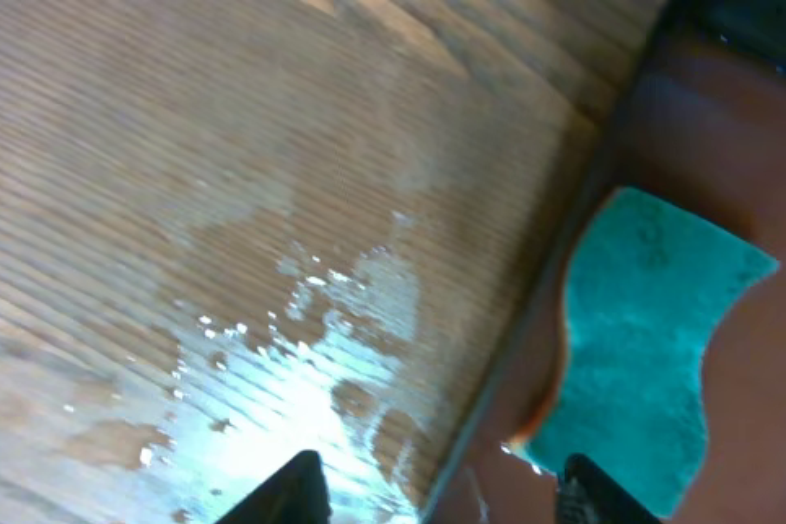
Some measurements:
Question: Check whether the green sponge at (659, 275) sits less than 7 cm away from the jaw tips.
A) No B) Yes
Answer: A

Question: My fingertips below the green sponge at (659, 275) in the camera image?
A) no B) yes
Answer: B

